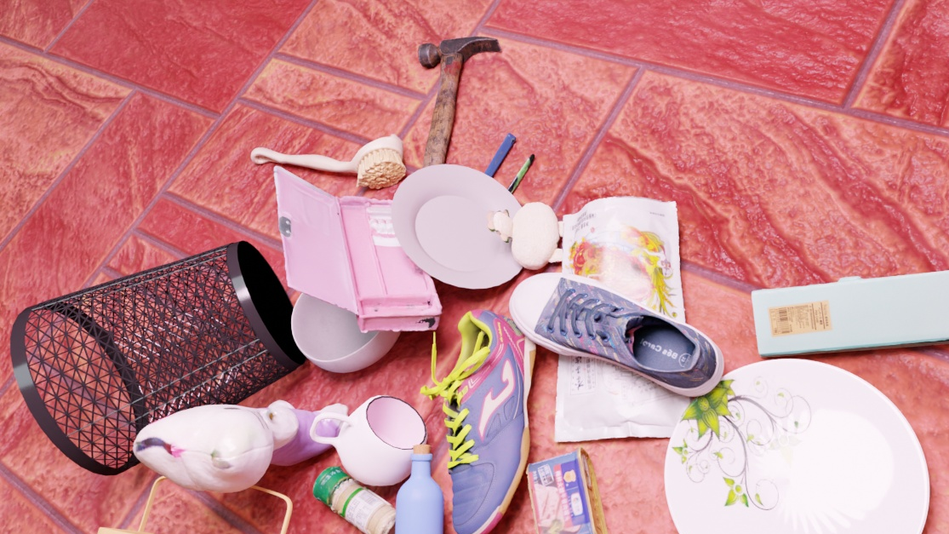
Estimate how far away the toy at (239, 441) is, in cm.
82.7
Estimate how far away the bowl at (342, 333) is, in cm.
93.5
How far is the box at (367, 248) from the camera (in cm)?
88.7
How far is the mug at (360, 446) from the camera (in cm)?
82.7
